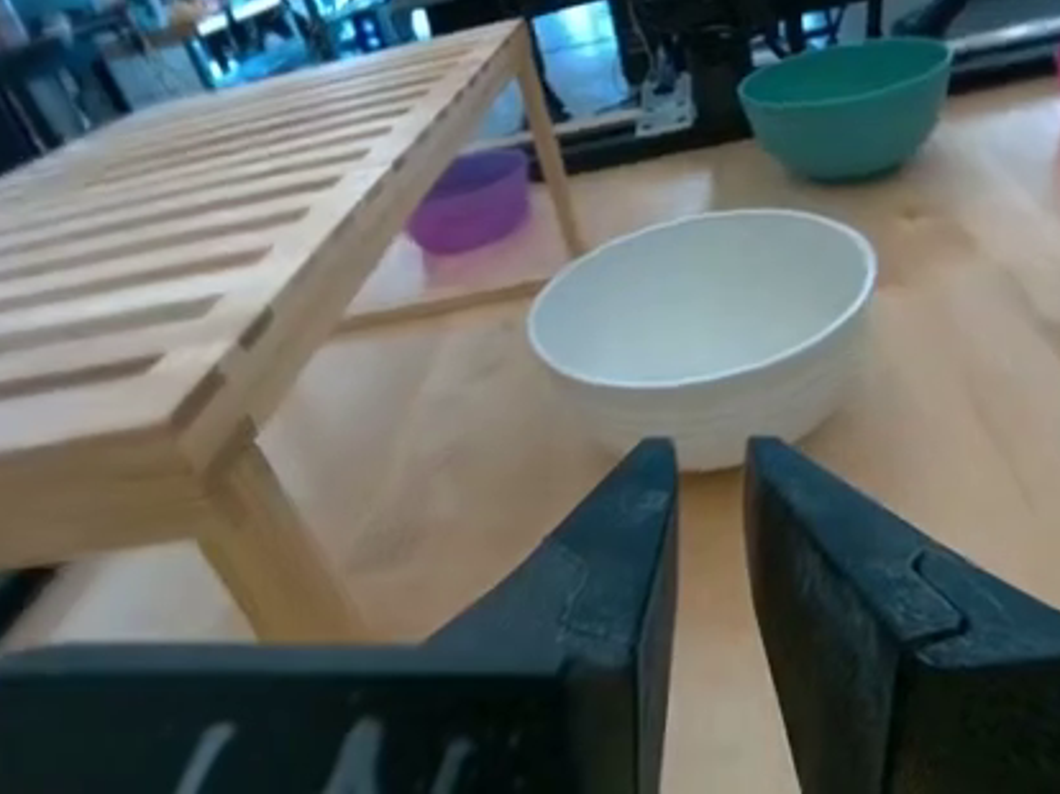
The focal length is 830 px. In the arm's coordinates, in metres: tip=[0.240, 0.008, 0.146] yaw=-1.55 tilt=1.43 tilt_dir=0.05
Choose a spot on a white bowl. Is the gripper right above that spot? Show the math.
White bowl: pixel (697, 324)
Going straight down, the gripper lands: below the image
Offset right in the image ≈ -0.011 m
Offset up in the image ≈ 0.275 m
Image right, in the arm's axes = (cos(yaw), sin(yaw)) = (cos(-1.55), sin(-1.55)) = (0.021, -1.000)
Image up, in the arm's axes = (-sin(yaw), cos(yaw)) = (1.000, 0.021)
Move = offset right × image right + offset up × image up = -0.011 × (0.021, -1.000) + 0.275 × (1.000, 0.021) = (0.275, 0.017) m
Goal = tip + move = (0.240, 0.008) + (0.275, 0.017) = (0.515, 0.025) m
Distance to move = √(0.275² + 0.017²) = 0.276 m
Lined up (within 0.02 m)? 0.276 ≥ 0.02, so no
